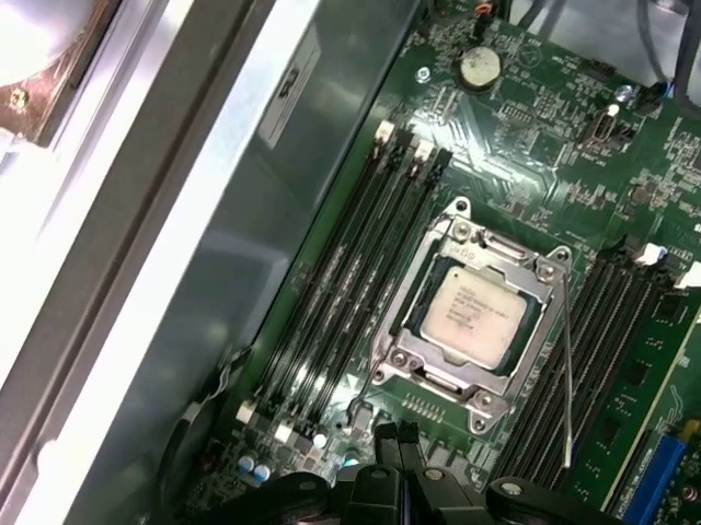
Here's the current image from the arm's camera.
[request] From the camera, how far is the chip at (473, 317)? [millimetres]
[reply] 208 mm.
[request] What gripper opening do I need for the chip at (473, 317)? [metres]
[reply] 0.042 m.
